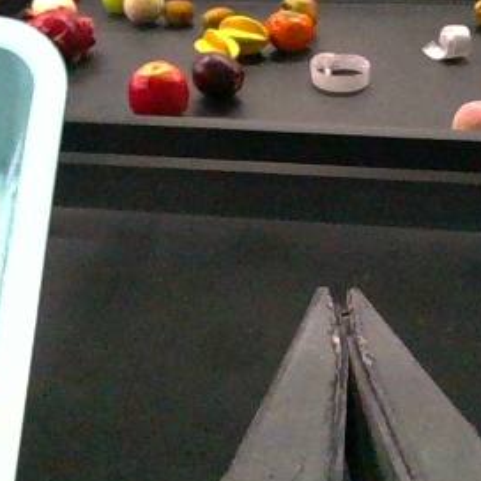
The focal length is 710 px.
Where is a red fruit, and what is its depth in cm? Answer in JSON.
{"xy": [160, 85], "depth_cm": 106.8}
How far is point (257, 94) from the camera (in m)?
1.148
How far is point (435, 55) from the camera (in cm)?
125.3
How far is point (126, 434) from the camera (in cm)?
60.4
